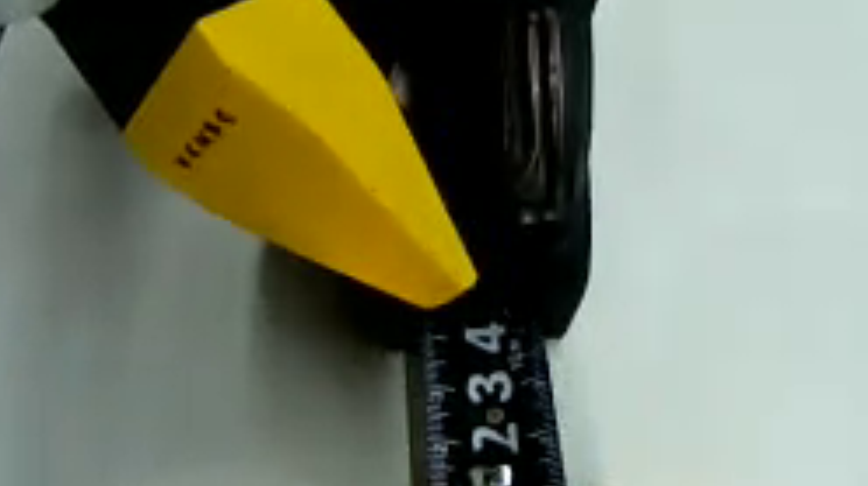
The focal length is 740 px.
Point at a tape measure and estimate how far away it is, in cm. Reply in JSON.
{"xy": [481, 396], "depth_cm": 11.8}
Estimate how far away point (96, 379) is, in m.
0.15
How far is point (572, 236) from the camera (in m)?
0.12
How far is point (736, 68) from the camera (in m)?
0.19
